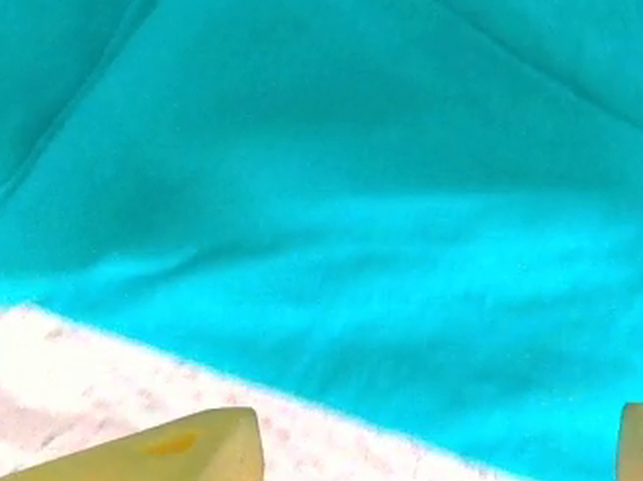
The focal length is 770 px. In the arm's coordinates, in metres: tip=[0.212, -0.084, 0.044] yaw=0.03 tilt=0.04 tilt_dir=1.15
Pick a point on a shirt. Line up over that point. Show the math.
Shirt: pixel (573, 42)
Going straight down, the gripper lands at: (433, 297)
Error right in the picture: about 0.019 m
Error up in the picture: about 0.041 m
Picture right, in the arm's axes = (cos(yaw), sin(yaw)) = (cos(0.03), sin(0.03)) = (1.000, 0.030)
Picture up, in the arm's axes = (-sin(yaw), cos(yaw)) = (-0.030, 1.000)
Move = error right * picture right + error up * picture up = 0.019 * (1.000, 0.030) + 0.041 * (-0.030, 1.000) = (0.018, 0.042) m
Target = tip + move = (0.212, -0.084) + (0.018, 0.042) = (0.230, -0.042) m
Length of the move = sqrt(0.018^2 + 0.042^2) = 0.046 m
Already lined up (within 0.02 m)? 0.046 >= 0.02, so no
